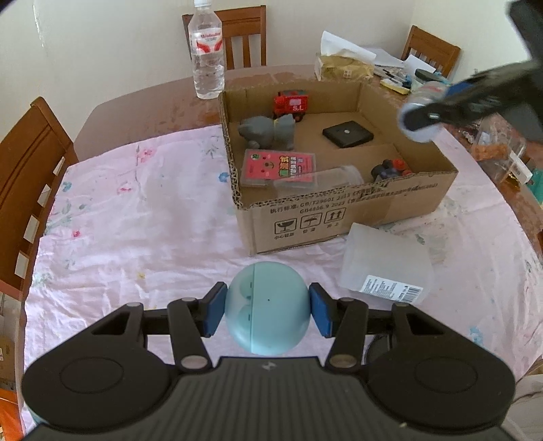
Check whether the distance from the camera to the spot at [261, 125] exceeds 47 cm.
A. No B. Yes
A
In this picture, how far from the camera is the spot at [126, 58]?
A. 10.3 cm B. 42.7 cm C. 21.0 cm D. 86.9 cm
D
Need depth of the spot at [118, 73] from the camera.
A. 361.0 cm B. 45.9 cm C. 91.3 cm D. 181.6 cm
C
What's the range from the camera to the spot at [419, 151]?
A. 206.8 cm B. 54.7 cm C. 106.4 cm D. 28.1 cm
D
Farther one, the spot at [110, 55] or the spot at [83, 192]?
A. the spot at [83, 192] B. the spot at [110, 55]
B
Give an estimate of the distance between the spot at [261, 125] and the spot at [439, 232].
A. 26.6 cm B. 14.2 cm C. 49.6 cm D. 7.6 cm
A
What's the depth of the spot at [439, 232] in this frame?
A. 56.2 cm B. 26.9 cm
B
If you stretched a string from the spot at [110, 55] straight to the spot at [83, 192], how long would it be?
A. 208.7 cm B. 414.6 cm C. 105.0 cm
C
